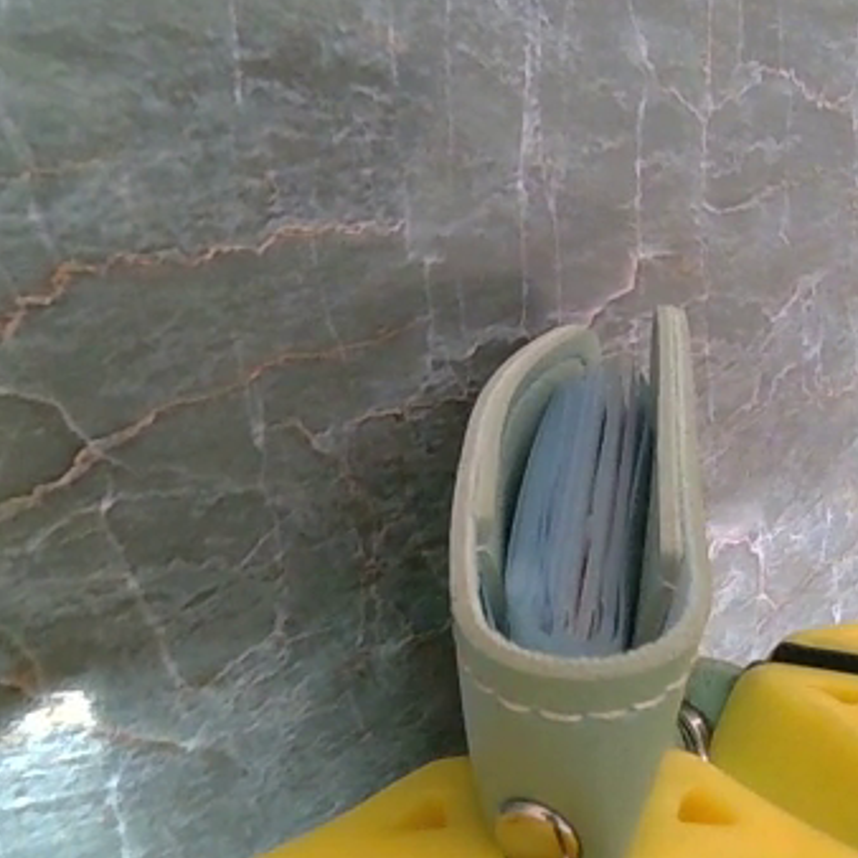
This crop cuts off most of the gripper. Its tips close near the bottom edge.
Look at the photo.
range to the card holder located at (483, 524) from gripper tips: 0.029 meters
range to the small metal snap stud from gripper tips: 0.026 meters
